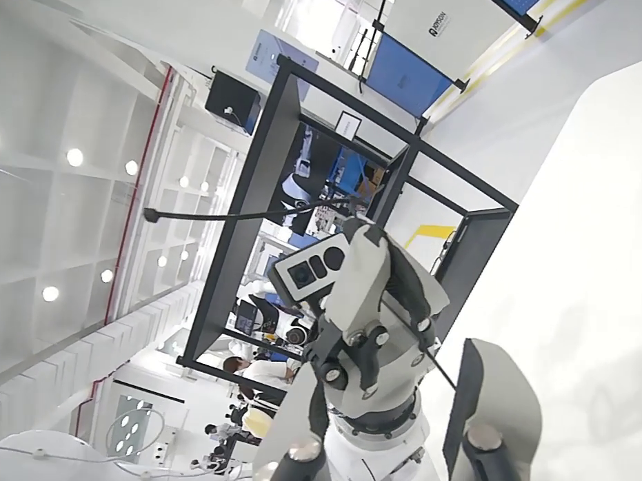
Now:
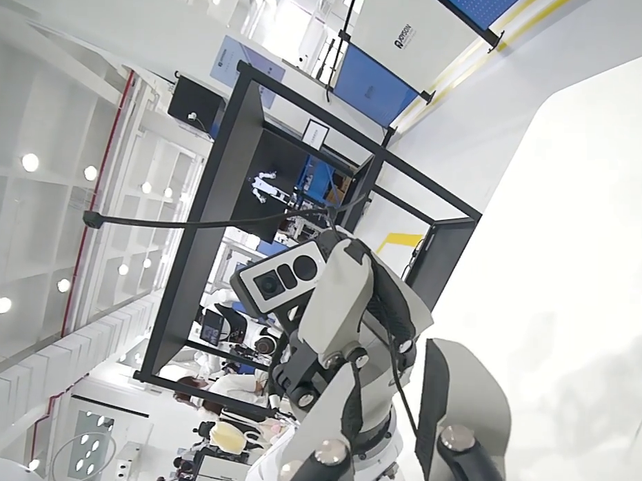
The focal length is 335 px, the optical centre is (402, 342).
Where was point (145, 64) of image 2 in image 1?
[182, 60]
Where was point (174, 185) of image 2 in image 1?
[210, 179]
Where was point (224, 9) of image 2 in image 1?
[258, 3]
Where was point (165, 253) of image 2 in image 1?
[201, 246]
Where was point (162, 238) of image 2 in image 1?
[199, 230]
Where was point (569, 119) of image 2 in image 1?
[611, 106]
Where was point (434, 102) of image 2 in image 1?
[468, 90]
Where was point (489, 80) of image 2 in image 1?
[526, 67]
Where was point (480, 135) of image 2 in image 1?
[515, 124]
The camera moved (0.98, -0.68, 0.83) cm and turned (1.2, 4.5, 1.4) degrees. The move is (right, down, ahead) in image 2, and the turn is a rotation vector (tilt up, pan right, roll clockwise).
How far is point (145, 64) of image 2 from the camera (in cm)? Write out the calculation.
Match in image 1: (182, 60)
Lens distortion: too large to triangulate
Estimated depth ~ 284.0 cm
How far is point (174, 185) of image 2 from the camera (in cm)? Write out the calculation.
Match in image 1: (210, 179)
Lens distortion: too large to triangulate
Estimated depth ~ 464.2 cm
